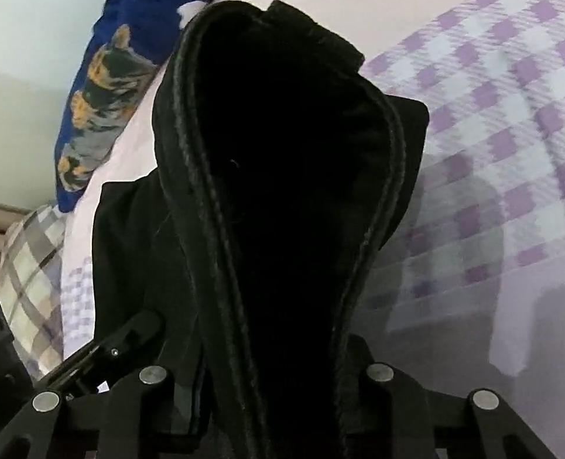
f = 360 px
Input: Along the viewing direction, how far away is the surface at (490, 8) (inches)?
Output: Depth: 5.4 in.
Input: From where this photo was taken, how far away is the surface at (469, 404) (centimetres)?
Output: 6.9 cm.
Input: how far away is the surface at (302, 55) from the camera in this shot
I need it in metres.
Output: About 0.076 m from the camera.
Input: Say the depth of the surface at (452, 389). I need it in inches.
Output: Close to 5.2 in.
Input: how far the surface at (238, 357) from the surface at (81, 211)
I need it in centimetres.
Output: Just about 71.5 cm.
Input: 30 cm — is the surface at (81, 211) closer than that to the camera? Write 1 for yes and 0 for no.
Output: 0
